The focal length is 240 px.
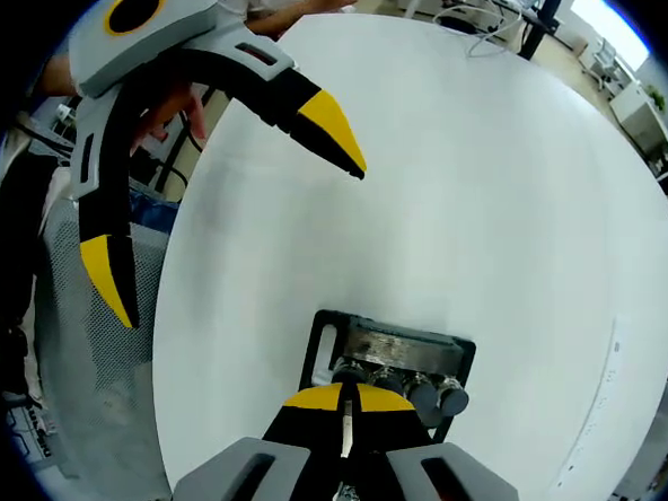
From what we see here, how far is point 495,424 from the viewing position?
5.74 inches

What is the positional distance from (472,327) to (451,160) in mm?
157

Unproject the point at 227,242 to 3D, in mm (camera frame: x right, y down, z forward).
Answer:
(-101, -9, 212)

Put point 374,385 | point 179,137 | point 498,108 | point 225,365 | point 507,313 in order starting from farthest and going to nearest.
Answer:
1. point 179,137
2. point 498,108
3. point 225,365
4. point 507,313
5. point 374,385

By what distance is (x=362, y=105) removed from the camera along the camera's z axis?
0.742 ft

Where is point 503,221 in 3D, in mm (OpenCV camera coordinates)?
(160, -31, 185)

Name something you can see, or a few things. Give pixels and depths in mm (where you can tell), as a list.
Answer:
- grey mesh seat [84, 358]
- vise [404, 348]: 137 mm

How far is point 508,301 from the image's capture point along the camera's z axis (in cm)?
17.1

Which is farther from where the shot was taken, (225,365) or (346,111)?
(346,111)

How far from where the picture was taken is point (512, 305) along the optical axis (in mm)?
169

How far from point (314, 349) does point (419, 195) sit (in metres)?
0.158

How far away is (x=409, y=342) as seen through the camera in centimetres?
13.8

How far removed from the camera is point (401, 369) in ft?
0.433

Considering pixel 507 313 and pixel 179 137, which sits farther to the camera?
pixel 179 137

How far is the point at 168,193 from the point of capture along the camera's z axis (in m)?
1.092

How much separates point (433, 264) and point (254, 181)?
0.183 metres

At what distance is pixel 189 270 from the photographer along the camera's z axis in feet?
0.696

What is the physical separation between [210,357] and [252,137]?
0.763 feet
